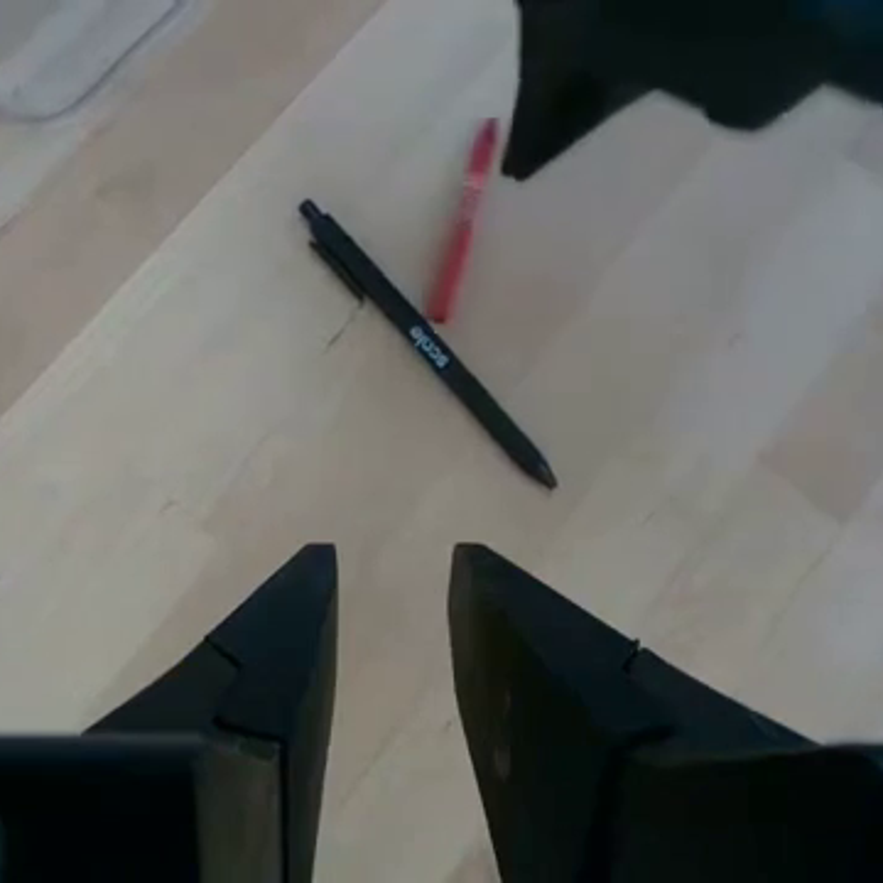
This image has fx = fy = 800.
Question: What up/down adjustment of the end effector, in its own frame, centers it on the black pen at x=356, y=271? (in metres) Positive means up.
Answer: +0.015

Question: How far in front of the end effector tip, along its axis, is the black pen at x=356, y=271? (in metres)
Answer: 0.217

